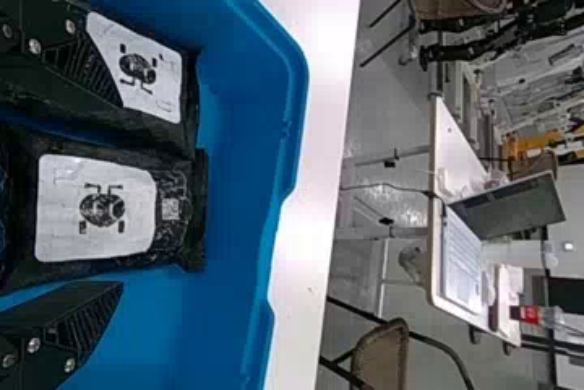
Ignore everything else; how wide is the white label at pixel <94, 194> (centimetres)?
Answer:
6.6 centimetres.
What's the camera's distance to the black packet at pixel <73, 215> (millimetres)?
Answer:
186 millimetres.
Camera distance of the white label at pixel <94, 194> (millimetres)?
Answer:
195 millimetres.
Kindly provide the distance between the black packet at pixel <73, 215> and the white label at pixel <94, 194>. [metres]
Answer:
0.016 metres.
